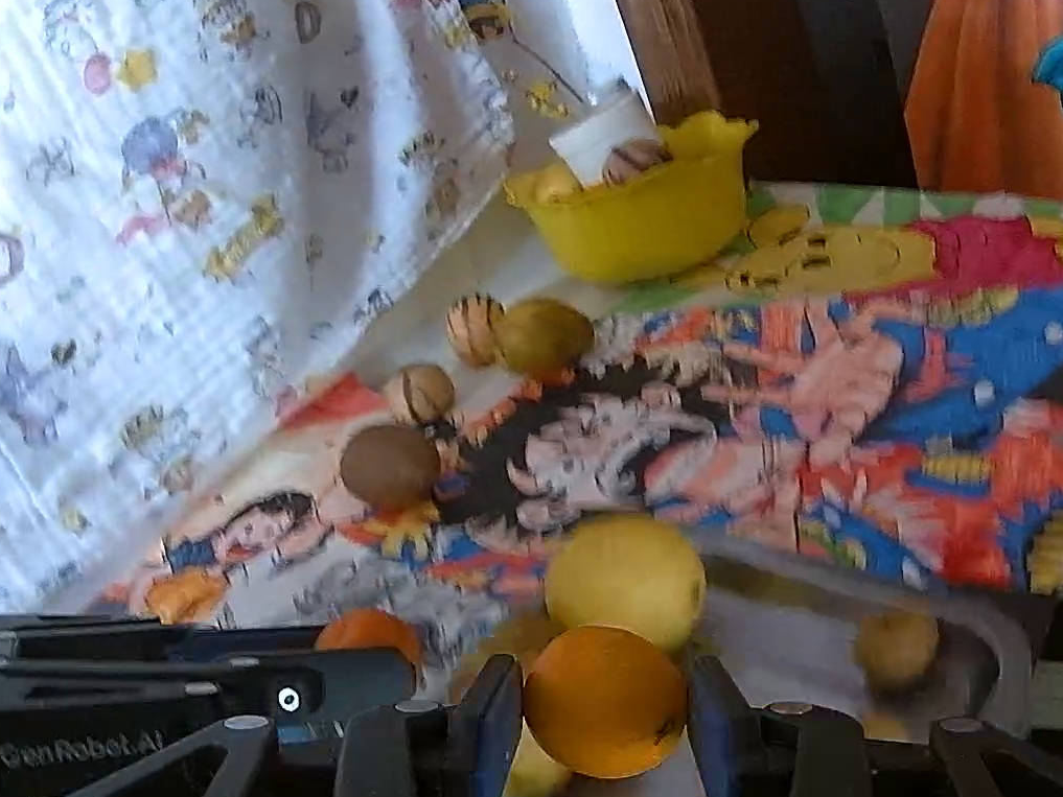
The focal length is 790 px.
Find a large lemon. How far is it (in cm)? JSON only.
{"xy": [627, 584], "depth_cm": 27.7}
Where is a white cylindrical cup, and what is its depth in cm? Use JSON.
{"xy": [606, 140], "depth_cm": 55.8}
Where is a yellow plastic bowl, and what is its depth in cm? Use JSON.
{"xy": [648, 218], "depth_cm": 56.2}
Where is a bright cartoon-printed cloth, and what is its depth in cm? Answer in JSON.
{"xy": [857, 417], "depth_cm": 38.5}
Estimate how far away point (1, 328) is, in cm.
36.2
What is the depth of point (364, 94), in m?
0.54
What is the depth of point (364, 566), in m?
0.41
